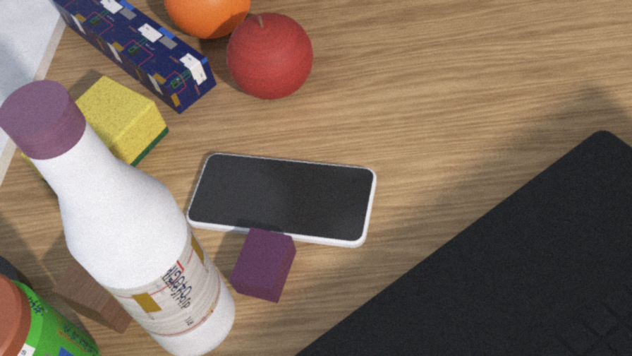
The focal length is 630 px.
Prompt: What depth does the camera see the box located at column 142, row 49 at? Tell me briefly.
Response: Close to 22.1 inches.

Prompt: What depth does the camera see the spot at column 146, row 34 at? Tell me briefly.
Response: Close to 22.5 inches.

Prompt: What depth does the camera see the block located at column 263, row 265 at? Tell me briefly.
Response: Close to 17.3 inches.

Prompt: What depth does the camera see the spot at column 279, row 64 at? Tell me briefly.
Response: Close to 19.9 inches.

